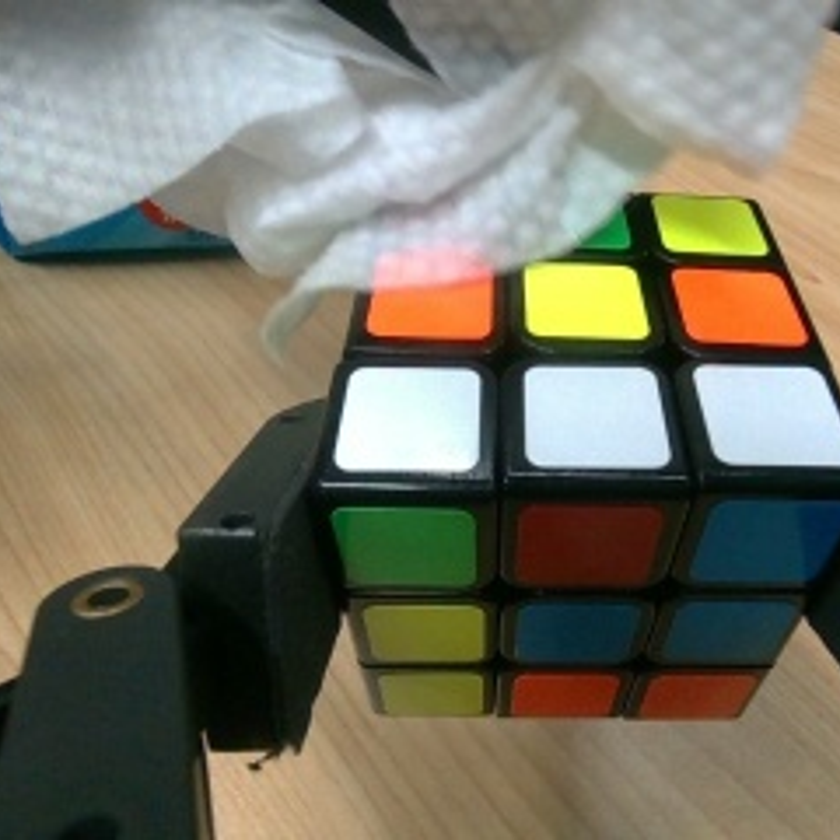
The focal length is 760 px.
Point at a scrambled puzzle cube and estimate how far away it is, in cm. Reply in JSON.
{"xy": [600, 481], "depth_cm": 7.3}
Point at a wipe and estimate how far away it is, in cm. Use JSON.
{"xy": [232, 110], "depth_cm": 9.6}
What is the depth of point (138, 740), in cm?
5.0
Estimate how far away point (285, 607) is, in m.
0.070
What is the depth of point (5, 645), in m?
0.185
